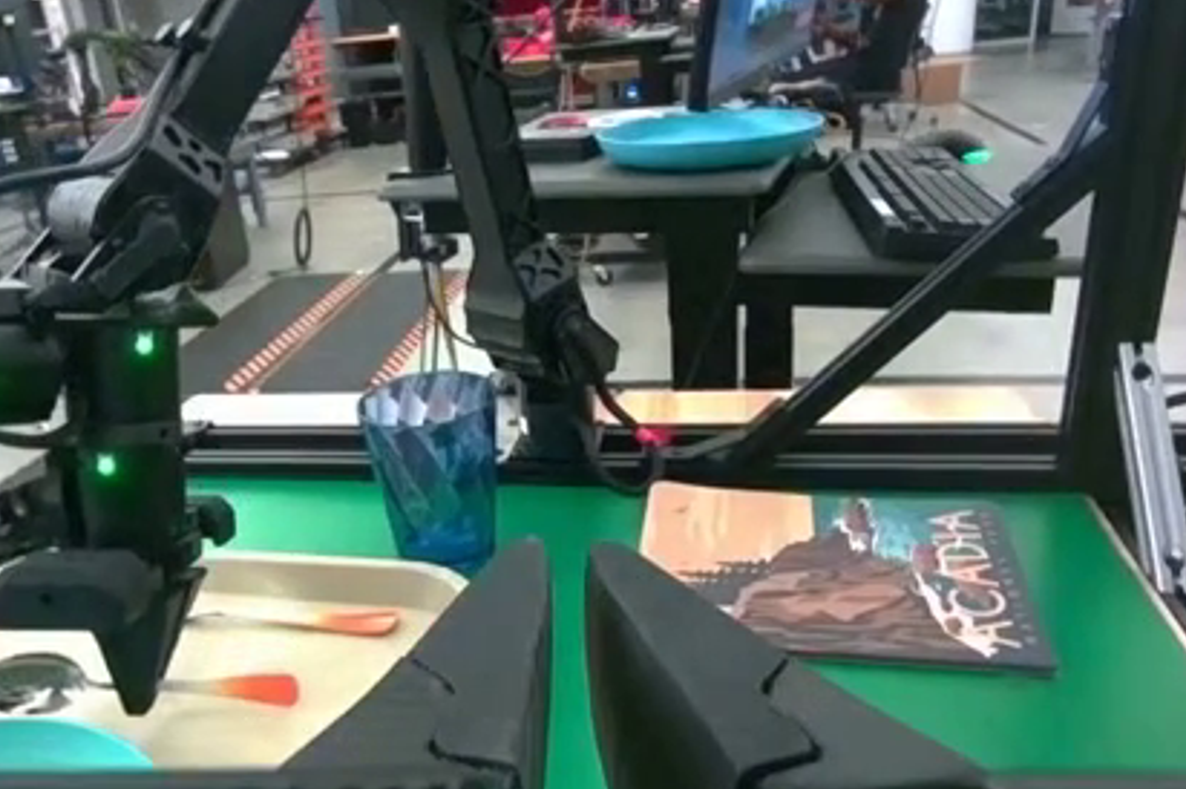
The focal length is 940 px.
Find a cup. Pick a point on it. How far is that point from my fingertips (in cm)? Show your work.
Where the fingertips would meet: pixel (569, 578), depth ≈ 11.0 cm
Cup: pixel (427, 410), depth ≈ 61.9 cm
Forward = object depth - fingertip depth = 61.9 - 11.0 = 50.9 cm
Right of the fingertips ≈ -4.7 cm
Down from the fingertips ≈ -2.2 cm
Total distance = √(forward² + right² + down²) = √(50.9² + (-4.7)² + (-2.2)²) = 51.2 cm
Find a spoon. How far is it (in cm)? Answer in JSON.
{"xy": [30, 683], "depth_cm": 52.1}
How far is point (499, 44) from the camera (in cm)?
54.5
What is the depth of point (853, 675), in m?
0.48
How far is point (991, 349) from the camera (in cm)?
272.6
